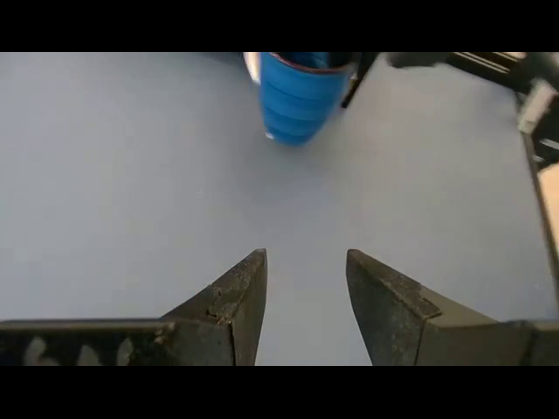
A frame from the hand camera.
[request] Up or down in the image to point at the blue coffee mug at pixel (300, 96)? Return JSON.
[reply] {"answer": "up"}
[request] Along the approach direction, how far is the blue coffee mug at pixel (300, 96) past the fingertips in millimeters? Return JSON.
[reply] {"answer_mm": 165}
